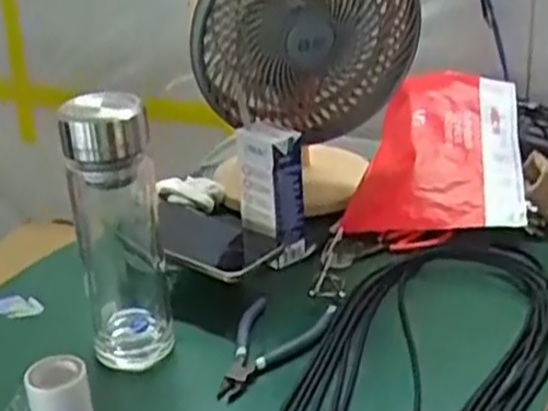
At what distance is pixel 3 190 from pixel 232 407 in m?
1.327

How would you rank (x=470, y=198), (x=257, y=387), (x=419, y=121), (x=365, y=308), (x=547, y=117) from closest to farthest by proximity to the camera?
(x=257, y=387) → (x=365, y=308) → (x=470, y=198) → (x=419, y=121) → (x=547, y=117)

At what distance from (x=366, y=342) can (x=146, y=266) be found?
0.195 meters

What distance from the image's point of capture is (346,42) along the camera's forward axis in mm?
851

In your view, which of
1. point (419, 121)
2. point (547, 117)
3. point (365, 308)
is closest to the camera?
point (365, 308)

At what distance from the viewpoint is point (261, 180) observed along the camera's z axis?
0.738 metres

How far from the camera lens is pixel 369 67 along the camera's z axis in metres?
0.860

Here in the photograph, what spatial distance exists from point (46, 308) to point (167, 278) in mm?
122

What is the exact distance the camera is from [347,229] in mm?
826

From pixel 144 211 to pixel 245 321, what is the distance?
0.406 feet

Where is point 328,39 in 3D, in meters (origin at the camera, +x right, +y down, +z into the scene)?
(0.056, -0.168, 0.800)

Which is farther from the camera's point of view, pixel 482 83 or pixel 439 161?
pixel 482 83

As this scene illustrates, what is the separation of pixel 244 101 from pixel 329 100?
10.8 centimetres

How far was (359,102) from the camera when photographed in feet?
2.929

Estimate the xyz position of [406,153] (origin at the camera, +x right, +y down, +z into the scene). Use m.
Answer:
(0.142, -0.056, 0.846)

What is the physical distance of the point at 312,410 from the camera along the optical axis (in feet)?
1.865

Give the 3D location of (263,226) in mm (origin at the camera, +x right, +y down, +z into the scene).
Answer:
(-11, 21, 771)

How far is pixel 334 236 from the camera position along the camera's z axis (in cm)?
79.0

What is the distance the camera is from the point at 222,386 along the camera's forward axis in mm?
593

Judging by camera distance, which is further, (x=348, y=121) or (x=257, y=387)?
(x=348, y=121)

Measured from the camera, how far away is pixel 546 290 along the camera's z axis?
695 mm

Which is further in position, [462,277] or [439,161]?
[439,161]

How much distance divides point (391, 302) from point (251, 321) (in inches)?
5.07
